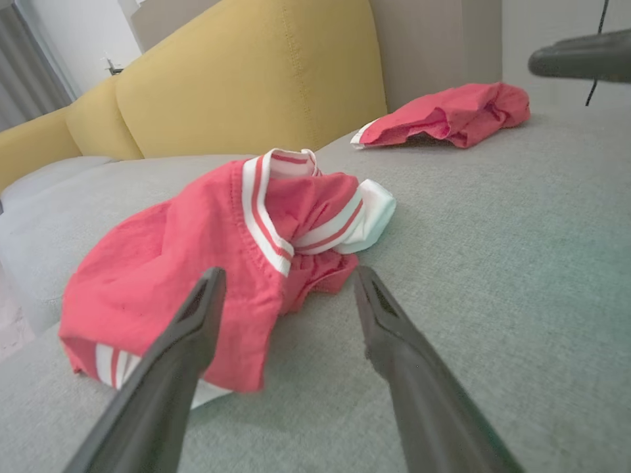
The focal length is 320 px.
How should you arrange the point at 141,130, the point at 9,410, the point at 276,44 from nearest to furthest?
the point at 9,410 → the point at 276,44 → the point at 141,130

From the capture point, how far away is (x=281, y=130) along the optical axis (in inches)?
29.04

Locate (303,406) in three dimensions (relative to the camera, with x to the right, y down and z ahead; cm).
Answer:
(-0.6, 8.3, 15.2)

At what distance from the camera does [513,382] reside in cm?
15.0

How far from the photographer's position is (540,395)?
0.144 meters

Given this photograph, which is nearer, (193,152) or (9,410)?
(9,410)

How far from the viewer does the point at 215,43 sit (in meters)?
0.739

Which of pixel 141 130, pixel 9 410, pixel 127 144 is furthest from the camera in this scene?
pixel 127 144

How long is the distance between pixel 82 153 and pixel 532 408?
275.3 cm

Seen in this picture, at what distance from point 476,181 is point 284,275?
0.235m

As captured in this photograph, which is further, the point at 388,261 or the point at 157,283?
the point at 388,261

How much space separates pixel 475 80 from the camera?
78.6 centimetres

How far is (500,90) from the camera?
0.380 m

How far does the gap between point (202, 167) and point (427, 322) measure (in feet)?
2.178

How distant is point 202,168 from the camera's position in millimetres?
712

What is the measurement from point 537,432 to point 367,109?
0.770 meters

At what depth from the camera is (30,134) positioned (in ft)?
6.510

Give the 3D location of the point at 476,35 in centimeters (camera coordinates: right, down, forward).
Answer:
(36.0, -45.0, 75.5)

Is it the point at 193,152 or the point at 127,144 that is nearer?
the point at 193,152

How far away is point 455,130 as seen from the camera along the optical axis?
1.174 feet

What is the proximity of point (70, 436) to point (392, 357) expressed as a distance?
0.198m

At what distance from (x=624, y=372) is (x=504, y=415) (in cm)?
6.2

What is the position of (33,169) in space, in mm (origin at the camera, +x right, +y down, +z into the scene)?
(-1936, -470, 2032)
